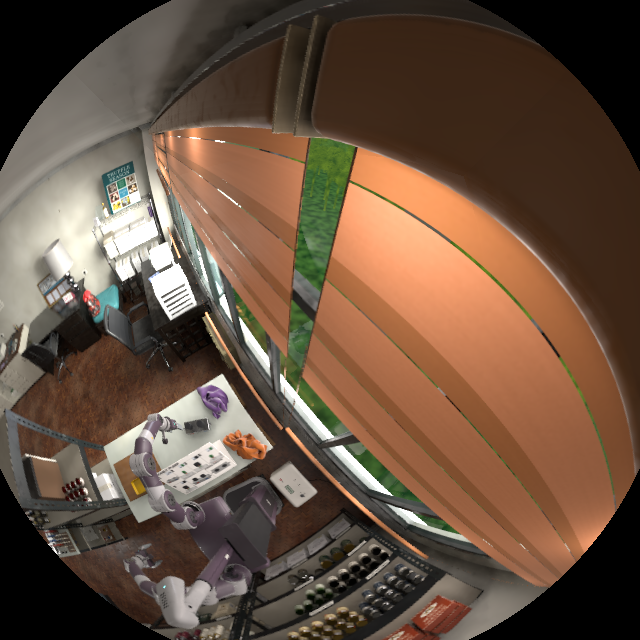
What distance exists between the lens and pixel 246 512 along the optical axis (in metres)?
0.65

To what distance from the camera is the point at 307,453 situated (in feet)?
2.69

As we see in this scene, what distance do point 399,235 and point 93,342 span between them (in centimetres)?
385.8

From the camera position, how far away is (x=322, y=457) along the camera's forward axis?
4.094ft

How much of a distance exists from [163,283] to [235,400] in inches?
44.72

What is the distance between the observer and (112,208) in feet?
4.70

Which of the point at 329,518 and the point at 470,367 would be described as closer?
the point at 470,367

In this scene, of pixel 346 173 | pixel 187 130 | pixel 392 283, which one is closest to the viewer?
pixel 392 283

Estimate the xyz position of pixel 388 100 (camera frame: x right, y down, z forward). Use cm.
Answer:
(2.2, -7.1, 4.0)

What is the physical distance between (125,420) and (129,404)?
208 mm

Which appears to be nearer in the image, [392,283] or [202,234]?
[392,283]

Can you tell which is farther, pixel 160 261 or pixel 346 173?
pixel 346 173

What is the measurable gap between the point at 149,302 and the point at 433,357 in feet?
7.82

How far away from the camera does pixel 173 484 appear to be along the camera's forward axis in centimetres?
72.6

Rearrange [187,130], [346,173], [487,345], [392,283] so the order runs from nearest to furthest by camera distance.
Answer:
[487,345] < [392,283] < [187,130] < [346,173]

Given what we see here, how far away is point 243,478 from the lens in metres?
1.55

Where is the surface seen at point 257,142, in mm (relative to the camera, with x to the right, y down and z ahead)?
(-59, -168, 146)

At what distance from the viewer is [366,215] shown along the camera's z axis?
0.371ft

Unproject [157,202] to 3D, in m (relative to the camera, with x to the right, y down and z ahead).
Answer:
(-2.150, -1.554, 1.925)

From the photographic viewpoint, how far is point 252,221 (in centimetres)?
22.8

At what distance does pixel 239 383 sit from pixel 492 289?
7.767 feet

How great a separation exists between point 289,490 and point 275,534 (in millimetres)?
806

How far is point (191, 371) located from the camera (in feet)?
6.83
